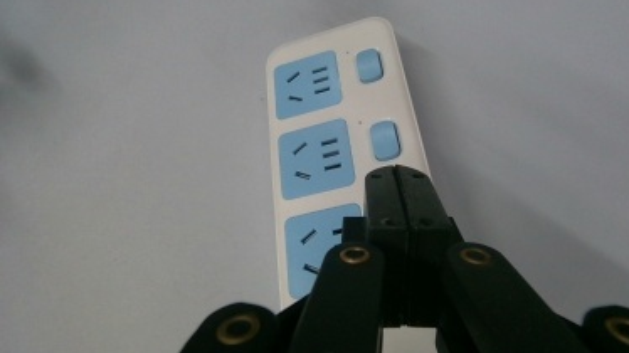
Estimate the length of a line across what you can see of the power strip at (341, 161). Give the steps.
Real size ≈ 6.9 cm
Edge pixels: (273, 166), (424, 156)
Apparent size = √((424 − 273)² + (166 − 156)²) = 151 px
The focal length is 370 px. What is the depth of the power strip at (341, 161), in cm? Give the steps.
Distance from the camera = focal length × real size ÷ apparent size = 370 × 6.9 ÷ 151 = 16.9 cm
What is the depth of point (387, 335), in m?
0.113
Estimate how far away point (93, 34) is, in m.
0.299
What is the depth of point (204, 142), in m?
0.225
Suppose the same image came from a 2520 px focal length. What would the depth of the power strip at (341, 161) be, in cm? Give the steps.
Distance from the camera = focal length × real size ÷ apparent size = 2520 × 6.9 ÷ 151 = 115.2 cm
